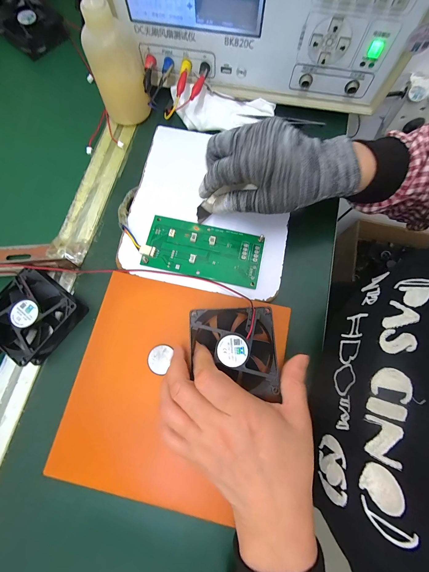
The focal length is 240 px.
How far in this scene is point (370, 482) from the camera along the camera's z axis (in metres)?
0.164

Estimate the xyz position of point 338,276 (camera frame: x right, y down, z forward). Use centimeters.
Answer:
(40.5, -3.2, 79.4)

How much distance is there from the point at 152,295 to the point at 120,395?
107 mm

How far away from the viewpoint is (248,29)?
0.279 meters

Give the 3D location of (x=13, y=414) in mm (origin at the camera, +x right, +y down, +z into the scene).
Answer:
(-212, 136, 256)

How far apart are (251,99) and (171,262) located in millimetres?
264

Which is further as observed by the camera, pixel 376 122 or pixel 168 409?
pixel 376 122

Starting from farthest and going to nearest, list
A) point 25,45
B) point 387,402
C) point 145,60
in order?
point 25,45
point 145,60
point 387,402

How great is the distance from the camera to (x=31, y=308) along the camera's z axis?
10.20 inches

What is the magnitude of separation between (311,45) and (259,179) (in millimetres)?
203

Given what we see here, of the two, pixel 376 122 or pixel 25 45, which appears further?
pixel 376 122

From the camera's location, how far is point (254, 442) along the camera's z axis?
173 mm

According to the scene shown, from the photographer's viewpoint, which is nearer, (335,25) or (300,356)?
(300,356)

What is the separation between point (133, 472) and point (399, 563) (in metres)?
0.202

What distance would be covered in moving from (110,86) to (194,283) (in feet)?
0.892

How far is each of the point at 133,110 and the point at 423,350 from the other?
0.417 m

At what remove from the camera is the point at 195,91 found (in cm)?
31.3

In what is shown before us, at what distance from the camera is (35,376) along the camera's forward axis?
26.5 centimetres

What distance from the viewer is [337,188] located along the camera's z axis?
9.09 inches

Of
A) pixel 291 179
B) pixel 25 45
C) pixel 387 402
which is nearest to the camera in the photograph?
pixel 387 402

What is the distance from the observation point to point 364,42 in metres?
0.269

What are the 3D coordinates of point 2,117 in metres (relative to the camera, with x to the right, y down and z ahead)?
(-0.385, -0.306, 0.440)

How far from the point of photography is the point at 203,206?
0.278m
